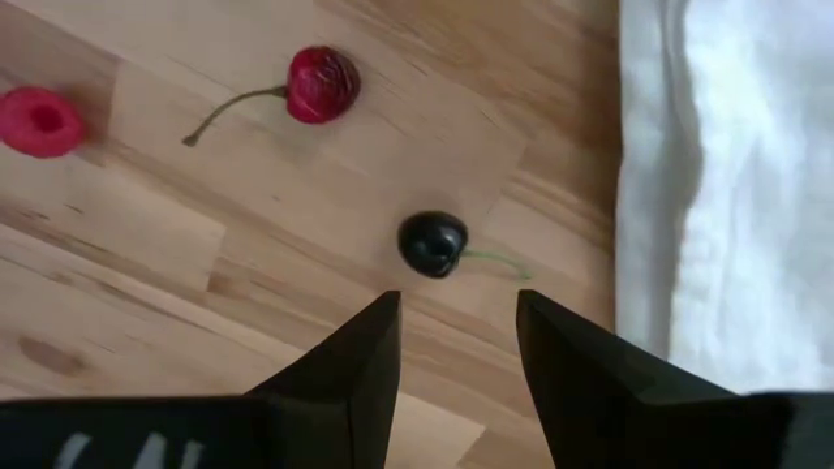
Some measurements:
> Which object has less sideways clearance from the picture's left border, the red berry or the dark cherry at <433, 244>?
the red berry
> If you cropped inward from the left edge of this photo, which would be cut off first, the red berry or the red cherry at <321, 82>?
the red berry
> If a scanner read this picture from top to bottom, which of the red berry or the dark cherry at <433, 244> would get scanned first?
the red berry
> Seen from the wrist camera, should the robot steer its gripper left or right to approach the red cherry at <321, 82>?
left
